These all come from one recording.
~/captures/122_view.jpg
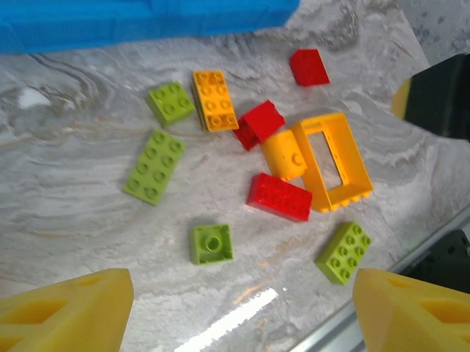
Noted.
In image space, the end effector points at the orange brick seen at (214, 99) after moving up.
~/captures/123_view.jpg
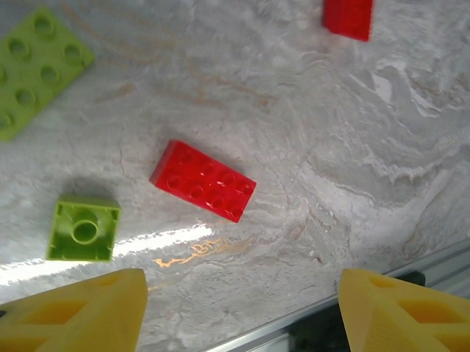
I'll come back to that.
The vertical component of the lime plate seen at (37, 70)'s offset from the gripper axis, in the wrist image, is 5.8 centimeters up.
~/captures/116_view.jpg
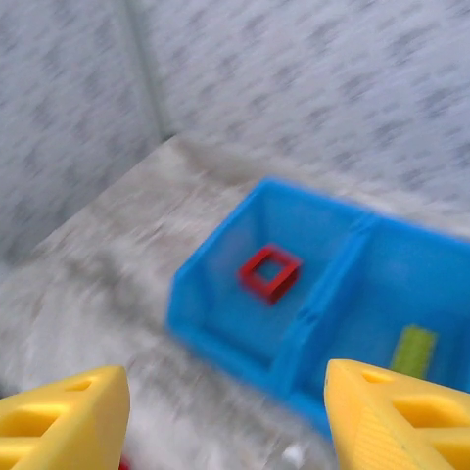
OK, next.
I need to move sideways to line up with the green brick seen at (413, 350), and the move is 21.6 centimeters right.
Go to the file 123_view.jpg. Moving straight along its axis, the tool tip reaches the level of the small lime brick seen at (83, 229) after 5.9 centimeters.
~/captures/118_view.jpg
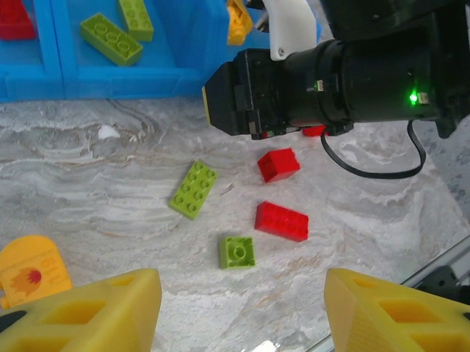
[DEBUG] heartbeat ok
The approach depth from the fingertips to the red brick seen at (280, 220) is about 21.4 centimeters.
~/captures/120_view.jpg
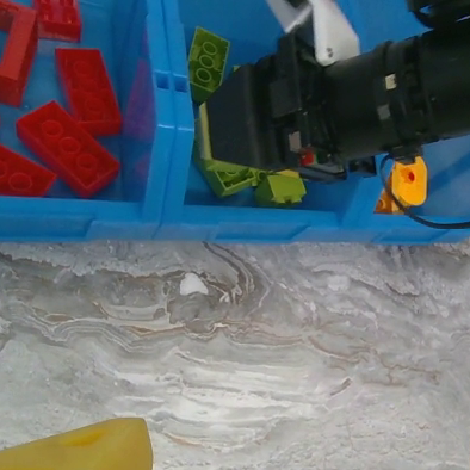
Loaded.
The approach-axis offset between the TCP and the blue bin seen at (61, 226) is 19.7 centimeters.
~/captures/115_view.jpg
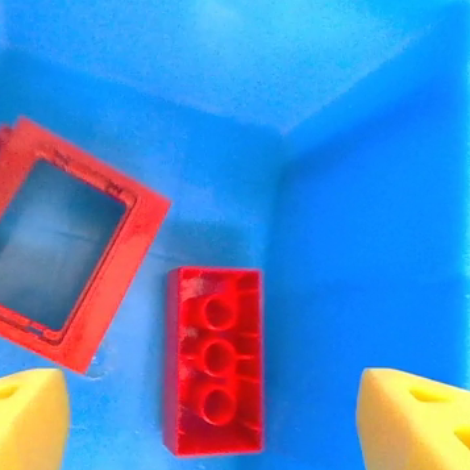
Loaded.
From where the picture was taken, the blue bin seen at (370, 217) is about 16.0 centimeters away.
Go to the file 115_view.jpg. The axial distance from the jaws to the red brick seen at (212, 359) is 7.7 centimeters.
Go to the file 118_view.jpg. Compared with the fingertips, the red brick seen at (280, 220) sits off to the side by 4.6 centimeters right.
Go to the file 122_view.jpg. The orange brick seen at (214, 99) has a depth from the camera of 28.1 centimeters.
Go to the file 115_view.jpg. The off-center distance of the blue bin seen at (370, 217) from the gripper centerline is 4.9 centimeters right.
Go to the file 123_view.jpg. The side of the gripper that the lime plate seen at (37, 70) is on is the left.
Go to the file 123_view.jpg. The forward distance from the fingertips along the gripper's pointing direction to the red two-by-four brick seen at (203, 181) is 9.5 centimeters.
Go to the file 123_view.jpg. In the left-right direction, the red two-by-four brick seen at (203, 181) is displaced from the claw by 2.4 centimeters left.
